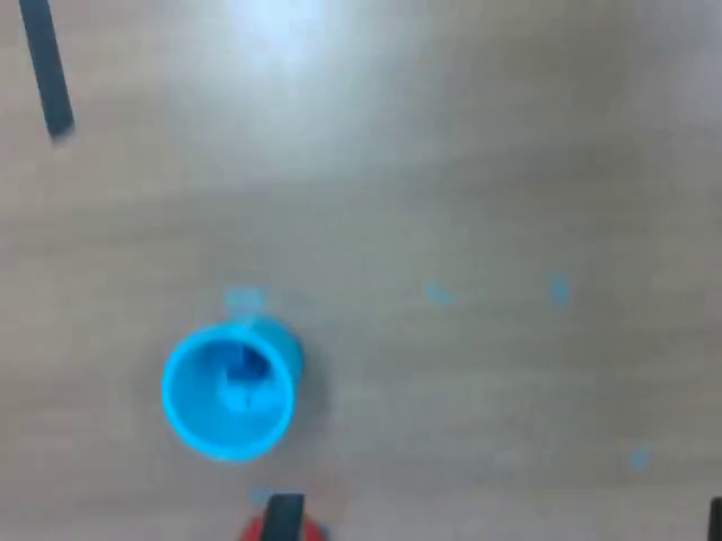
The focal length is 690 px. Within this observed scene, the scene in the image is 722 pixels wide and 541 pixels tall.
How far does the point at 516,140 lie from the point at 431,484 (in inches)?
11.55

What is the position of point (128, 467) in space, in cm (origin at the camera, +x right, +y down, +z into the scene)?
(-20.5, 17.2, 61.4)

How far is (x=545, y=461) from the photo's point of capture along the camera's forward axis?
0.573 metres

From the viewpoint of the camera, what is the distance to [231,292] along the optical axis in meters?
0.567

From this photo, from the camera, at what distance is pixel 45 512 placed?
63.3 cm

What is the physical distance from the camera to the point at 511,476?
0.579 m

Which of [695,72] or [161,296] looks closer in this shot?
[695,72]

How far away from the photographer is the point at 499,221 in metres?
0.531

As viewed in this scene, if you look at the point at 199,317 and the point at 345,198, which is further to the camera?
the point at 199,317

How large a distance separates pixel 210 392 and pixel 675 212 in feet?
1.276

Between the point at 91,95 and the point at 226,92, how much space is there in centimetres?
10.6

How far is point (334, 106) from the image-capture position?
523mm

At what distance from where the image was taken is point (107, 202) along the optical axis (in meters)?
0.560

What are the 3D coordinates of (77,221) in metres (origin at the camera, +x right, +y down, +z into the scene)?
(-0.230, -0.042, 0.566)

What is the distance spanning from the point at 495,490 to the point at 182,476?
0.272 meters

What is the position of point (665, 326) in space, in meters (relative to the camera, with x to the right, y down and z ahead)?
(0.235, 0.041, 0.537)

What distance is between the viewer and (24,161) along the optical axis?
0.559 metres

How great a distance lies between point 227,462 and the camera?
603mm

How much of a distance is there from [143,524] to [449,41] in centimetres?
48.8

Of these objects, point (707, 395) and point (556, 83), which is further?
point (707, 395)

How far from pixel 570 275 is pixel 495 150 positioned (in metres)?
0.113
